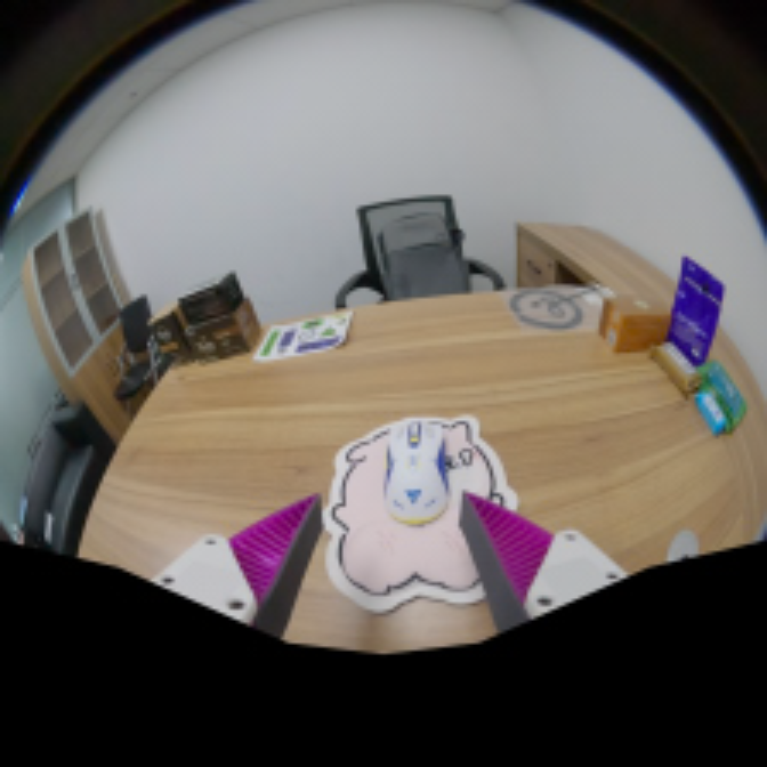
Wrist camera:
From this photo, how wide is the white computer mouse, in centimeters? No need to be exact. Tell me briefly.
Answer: 6 centimeters
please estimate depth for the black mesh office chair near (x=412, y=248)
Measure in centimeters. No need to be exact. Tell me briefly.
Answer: Estimated at 109 centimeters.
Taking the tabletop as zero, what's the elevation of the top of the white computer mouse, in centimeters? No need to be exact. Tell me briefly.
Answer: Its top is 4 centimeters up.
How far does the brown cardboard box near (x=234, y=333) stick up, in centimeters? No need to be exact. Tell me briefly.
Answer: Its top is 8 centimeters up.
